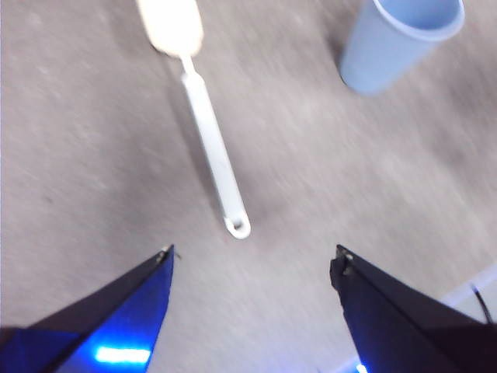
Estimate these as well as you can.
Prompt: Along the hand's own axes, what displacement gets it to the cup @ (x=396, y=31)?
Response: The end effector reaches the cup @ (x=396, y=31) with its fingertips after moving 11.9 centimeters to the right, 9.0 centimeters up and 21.0 centimeters forward.

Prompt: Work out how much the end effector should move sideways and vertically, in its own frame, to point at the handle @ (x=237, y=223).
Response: To center the handle @ (x=237, y=223) on the tool axis, the gripper moves 1.5 centimeters to the left and 7.0 centimeters down.

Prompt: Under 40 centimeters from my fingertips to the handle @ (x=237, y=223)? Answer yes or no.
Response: Yes

